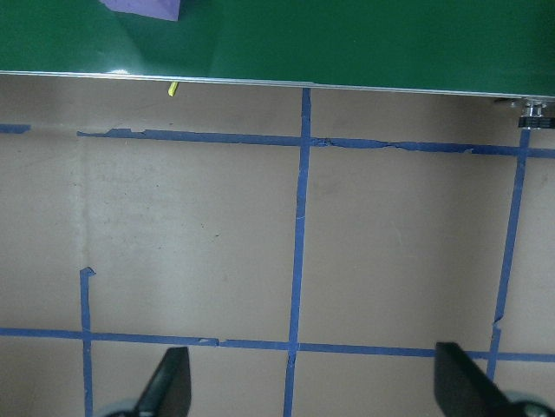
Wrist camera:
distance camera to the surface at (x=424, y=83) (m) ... 0.361
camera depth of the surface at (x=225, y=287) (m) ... 0.472
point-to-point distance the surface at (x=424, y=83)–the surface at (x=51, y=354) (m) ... 0.517
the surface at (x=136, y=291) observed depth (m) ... 0.473
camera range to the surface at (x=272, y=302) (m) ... 0.474
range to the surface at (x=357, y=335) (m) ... 0.479
